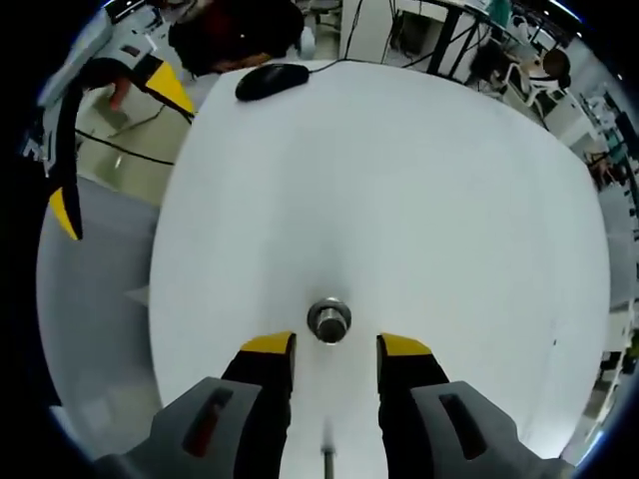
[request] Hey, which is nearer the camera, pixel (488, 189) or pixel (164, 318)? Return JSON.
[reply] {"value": "pixel (164, 318)"}
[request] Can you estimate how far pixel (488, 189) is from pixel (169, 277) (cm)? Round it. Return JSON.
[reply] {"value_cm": 40}
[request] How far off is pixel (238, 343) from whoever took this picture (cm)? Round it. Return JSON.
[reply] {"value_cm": 17}
